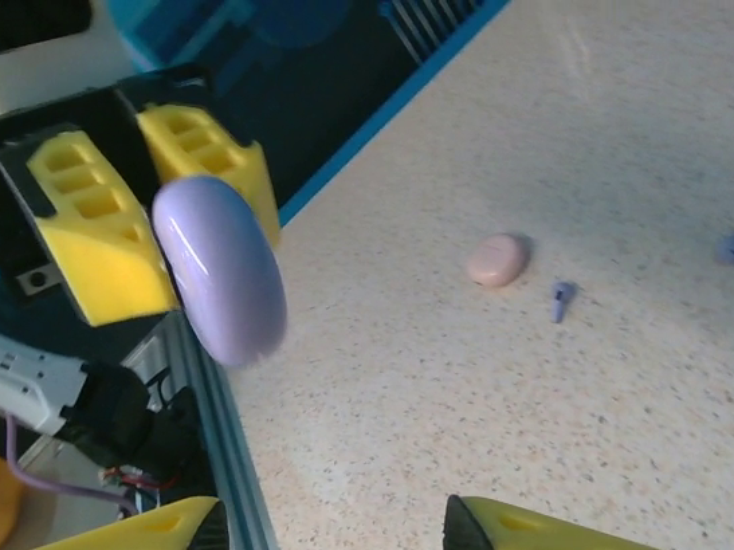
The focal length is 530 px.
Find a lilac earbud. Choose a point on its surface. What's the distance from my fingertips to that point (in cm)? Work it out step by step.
Where the fingertips would meet: pixel (335, 522), depth ≈ 9.3 cm
Lilac earbud: pixel (561, 301), depth ≈ 38.4 cm
Forward = object depth − fingertip depth = 38.4 − 9.3 = 29.1 cm
Right of the fingertips ≈ 17.0 cm
Down from the fingertips ≈ -5.4 cm
Straight-line distance = √(forward² + right² + down²) = √(29.1² + 17.0² + (-5.4)²) = 34.1 cm
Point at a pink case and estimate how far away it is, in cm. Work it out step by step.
Pixel: (497, 259)
Edges: (467, 260), (530, 260)
Span in the image = 530 − 467 = 63 px
Real span ≈ 5.1 cm
Depth = focal length × real span ÷ span in the image = 530 × 5.1 ÷ 63 = 42.9 cm
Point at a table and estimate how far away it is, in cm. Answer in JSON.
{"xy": [595, 403], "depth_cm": 33.7}
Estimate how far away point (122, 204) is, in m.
0.14
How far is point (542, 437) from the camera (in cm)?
34.6
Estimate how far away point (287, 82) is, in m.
0.74
